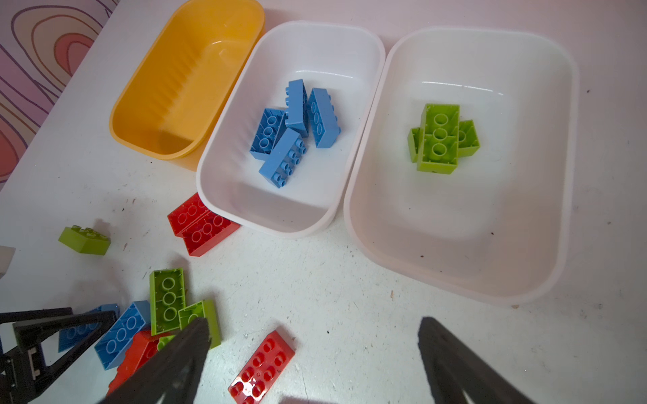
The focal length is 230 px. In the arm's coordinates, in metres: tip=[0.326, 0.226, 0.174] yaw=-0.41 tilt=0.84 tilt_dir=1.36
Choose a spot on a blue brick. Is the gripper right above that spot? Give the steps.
Blue brick: at (277, 169)
Spot straight below the gripper: (341, 304)
Offset right in the image ≈ -0.065 m
Offset up in the image ≈ 0.139 m
Image right, in the arm's axes = (cos(yaw), sin(yaw)) = (cos(-0.41), sin(-0.41)) = (0.917, -0.399)
Image up, in the arm's axes = (-sin(yaw), cos(yaw)) = (0.399, 0.917)
Move = offset right × image right + offset up × image up = -0.065 × (0.917, -0.399) + 0.139 × (0.399, 0.917) = (-0.004, 0.153) m
New position = tip + move = (0.326, 0.226) + (-0.004, 0.153) = (0.322, 0.379) m
Length of the move = √((-0.004)² + 0.153²) = 0.153 m
Lined up (within 0.02 m)? 0.153 ≥ 0.02, so no
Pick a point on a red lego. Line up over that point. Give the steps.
Red lego: at (264, 368)
Spot straight below the gripper: (341, 304)
Offset right in the image ≈ -0.077 m
Offset up in the image ≈ -0.053 m
Image right, in the arm's axes = (cos(yaw), sin(yaw)) = (cos(-0.41), sin(-0.41)) = (0.917, -0.399)
Image up, in the arm's axes = (-sin(yaw), cos(yaw)) = (0.399, 0.917)
Move = offset right × image right + offset up × image up = -0.077 × (0.917, -0.399) + (-0.053) × (0.399, 0.917) = (-0.092, -0.018) m
New position = tip + move = (0.326, 0.226) + (-0.092, -0.018) = (0.234, 0.208) m
Length of the move = √((-0.092)² + (-0.018)²) = 0.094 m
Lined up before the move (within 0.02 m)? 0.094 ≥ 0.02, so no
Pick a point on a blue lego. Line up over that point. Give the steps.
Blue lego: at (322, 116)
Spot straight below the gripper: (341, 304)
Offset right in the image ≈ -0.010 m
Offset up in the image ≈ 0.195 m
Image right, in the arm's axes = (cos(yaw), sin(yaw)) = (cos(-0.41), sin(-0.41)) = (0.917, -0.399)
Image up, in the arm's axes = (-sin(yaw), cos(yaw)) = (0.399, 0.917)
Move = offset right × image right + offset up × image up = -0.010 × (0.917, -0.399) + 0.195 × (0.399, 0.917) = (0.069, 0.183) m
New position = tip + move = (0.326, 0.226) + (0.069, 0.183) = (0.395, 0.409) m
Length of the move = √(0.069² + 0.183²) = 0.196 m
Lined up before the move (within 0.02 m)? 0.196 ≥ 0.02, so no
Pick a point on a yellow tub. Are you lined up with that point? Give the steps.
Yellow tub: at (167, 110)
Spot straight below the gripper: (341, 304)
Offset right in the image ≈ -0.267 m
Offset up in the image ≈ 0.272 m
Image right, in the arm's axes = (cos(yaw), sin(yaw)) = (cos(-0.41), sin(-0.41)) = (0.917, -0.399)
Image up, in the arm's axes = (-sin(yaw), cos(yaw)) = (0.399, 0.917)
Move = offset right × image right + offset up × image up = -0.267 × (0.917, -0.399) + 0.272 × (0.399, 0.917) = (-0.136, 0.356) m
New position = tip + move = (0.326, 0.226) + (-0.136, 0.356) = (0.190, 0.582) m
Length of the move = √((-0.136)² + 0.356²) = 0.381 m
Lined up (within 0.02 m)? 0.381 ≥ 0.02, so no
